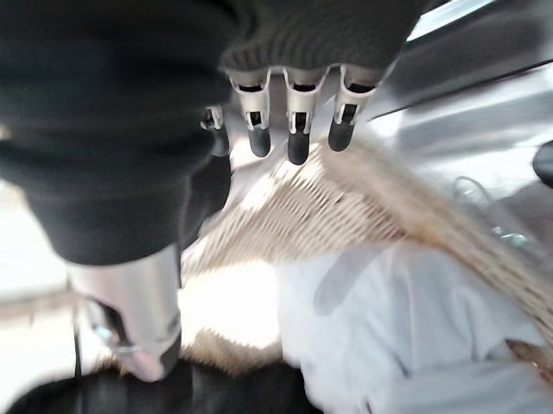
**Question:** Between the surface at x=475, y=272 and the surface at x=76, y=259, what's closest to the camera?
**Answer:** the surface at x=76, y=259

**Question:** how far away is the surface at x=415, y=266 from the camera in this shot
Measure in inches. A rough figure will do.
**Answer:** 7 inches

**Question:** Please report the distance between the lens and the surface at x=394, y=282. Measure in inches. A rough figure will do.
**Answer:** 7 inches

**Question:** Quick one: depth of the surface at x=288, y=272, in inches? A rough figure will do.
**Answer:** 10 inches

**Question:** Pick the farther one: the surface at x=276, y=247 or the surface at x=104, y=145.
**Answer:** the surface at x=276, y=247

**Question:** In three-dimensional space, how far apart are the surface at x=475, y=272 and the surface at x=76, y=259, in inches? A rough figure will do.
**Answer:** 9 inches

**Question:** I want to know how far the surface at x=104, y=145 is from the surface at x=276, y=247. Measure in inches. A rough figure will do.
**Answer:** 9 inches

